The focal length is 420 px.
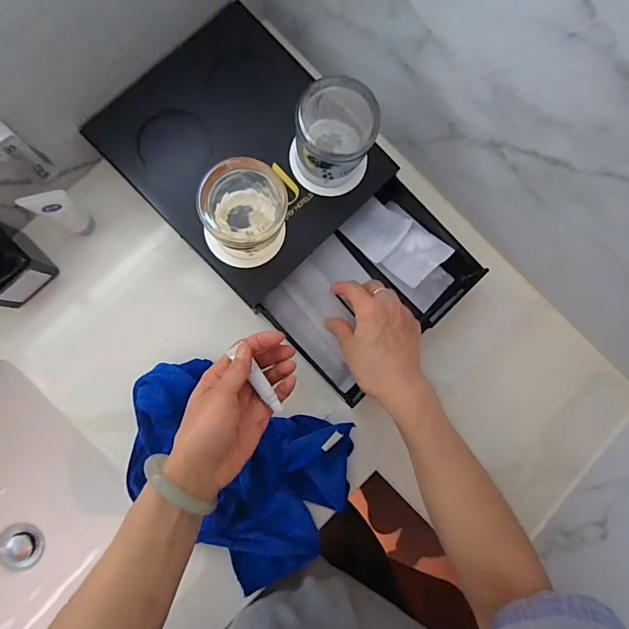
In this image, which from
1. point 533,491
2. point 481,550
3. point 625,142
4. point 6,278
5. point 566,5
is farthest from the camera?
point 533,491

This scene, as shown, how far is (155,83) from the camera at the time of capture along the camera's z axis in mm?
450

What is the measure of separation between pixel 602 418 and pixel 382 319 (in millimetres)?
358

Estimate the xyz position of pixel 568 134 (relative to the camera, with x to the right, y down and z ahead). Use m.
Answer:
(0.204, -0.145, 0.340)

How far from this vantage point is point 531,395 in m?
0.530

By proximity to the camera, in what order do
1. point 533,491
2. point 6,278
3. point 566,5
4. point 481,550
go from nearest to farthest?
point 566,5 → point 481,550 → point 6,278 → point 533,491

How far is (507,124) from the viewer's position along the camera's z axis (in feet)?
1.247

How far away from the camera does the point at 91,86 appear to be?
0.415 metres

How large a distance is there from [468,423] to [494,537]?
17.9 cm

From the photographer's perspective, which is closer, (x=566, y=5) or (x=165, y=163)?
(x=566, y=5)

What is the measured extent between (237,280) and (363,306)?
0.137m

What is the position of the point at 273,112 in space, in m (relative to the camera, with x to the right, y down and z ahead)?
(-0.046, -0.231, 0.483)

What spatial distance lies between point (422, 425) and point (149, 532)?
0.785 ft

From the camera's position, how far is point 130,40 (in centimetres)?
40.7

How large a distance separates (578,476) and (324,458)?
0.321 metres

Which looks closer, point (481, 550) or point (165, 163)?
point (481, 550)

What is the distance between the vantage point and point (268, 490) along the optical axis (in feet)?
1.562

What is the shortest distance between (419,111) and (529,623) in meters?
0.471

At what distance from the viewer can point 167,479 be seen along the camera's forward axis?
0.327 metres

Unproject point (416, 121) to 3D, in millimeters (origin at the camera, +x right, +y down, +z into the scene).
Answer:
(115, -217, 476)

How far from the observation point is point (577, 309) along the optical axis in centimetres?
47.9

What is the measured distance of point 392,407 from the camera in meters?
0.395

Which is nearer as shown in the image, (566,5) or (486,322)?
(566,5)
